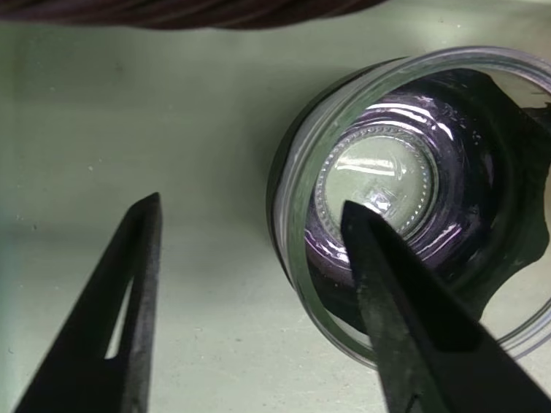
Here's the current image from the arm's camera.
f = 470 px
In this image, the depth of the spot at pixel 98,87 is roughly 135 millimeters.
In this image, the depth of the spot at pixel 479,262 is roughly 139 millimeters.
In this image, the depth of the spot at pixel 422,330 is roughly 91 millimeters.
